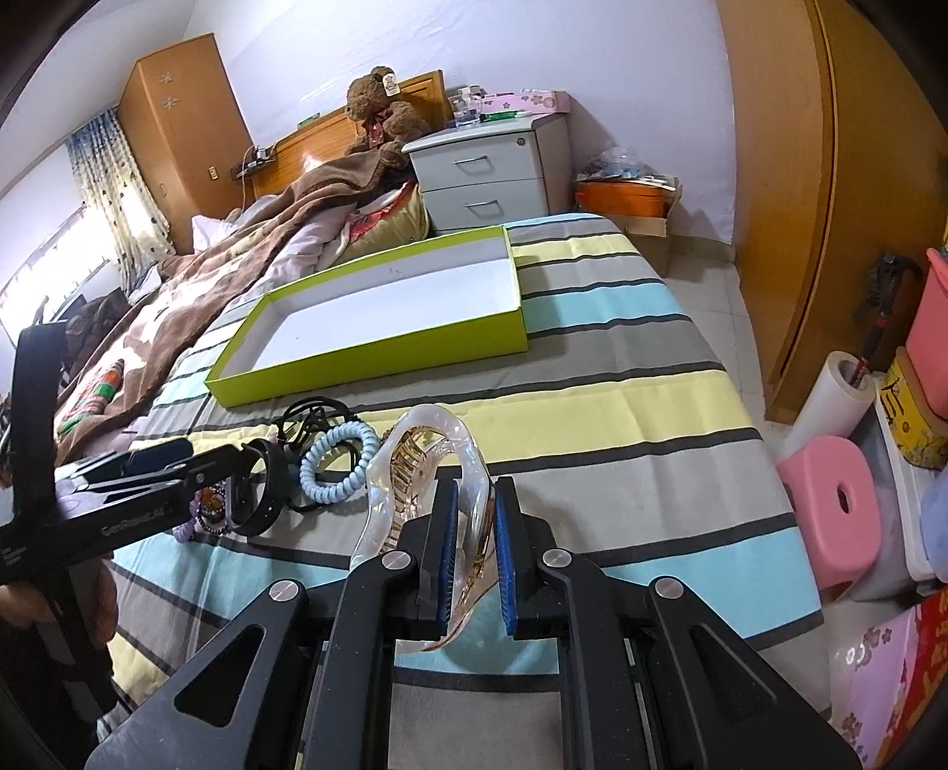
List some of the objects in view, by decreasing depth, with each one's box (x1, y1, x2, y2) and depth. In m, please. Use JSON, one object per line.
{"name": "brown blanket", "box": [56, 150, 385, 464], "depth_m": 1.025}
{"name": "brown teddy bear", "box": [346, 66, 431, 168], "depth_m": 0.925}
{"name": "gray drawer cabinet", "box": [404, 114, 572, 233], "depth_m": 0.865}
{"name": "green and white box", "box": [206, 226, 527, 407], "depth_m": 0.302}
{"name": "light blue coil bracelet", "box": [299, 421, 380, 505], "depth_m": 0.182}

